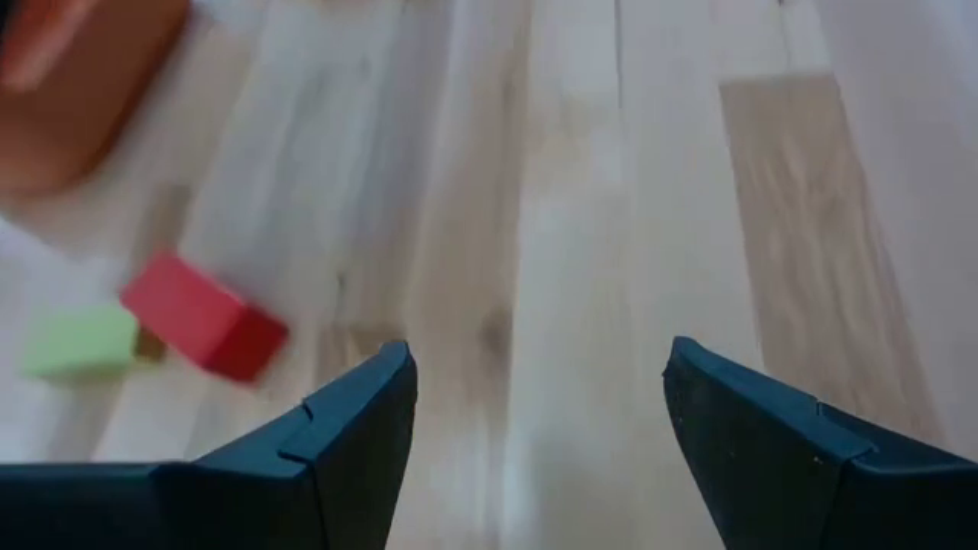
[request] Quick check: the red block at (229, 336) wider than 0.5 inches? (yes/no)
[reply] Yes
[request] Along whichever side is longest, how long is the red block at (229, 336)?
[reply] About 2.7 inches
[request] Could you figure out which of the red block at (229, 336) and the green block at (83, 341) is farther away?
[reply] The green block
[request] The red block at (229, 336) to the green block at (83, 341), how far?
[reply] About 3.6 inches
